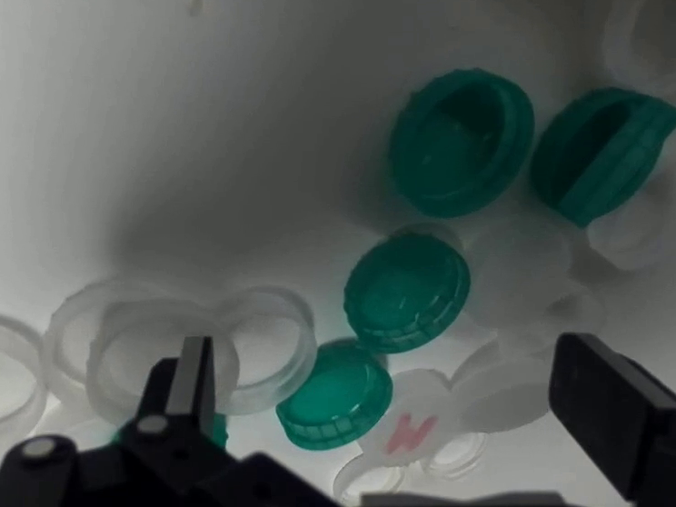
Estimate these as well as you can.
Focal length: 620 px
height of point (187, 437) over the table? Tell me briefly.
Measured up from the table, point (187, 437) is at 0.068 m.
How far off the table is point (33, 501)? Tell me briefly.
Relative to the table, the height of point (33, 501) is 0.077 m.
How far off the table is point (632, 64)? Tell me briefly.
Measured up from the table, point (632, 64) is at 0.000 m.
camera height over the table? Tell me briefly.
The lens's height over the table is 0.144 m.
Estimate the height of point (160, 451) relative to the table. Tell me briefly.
Relative to the table, the height of point (160, 451) is 0.070 m.
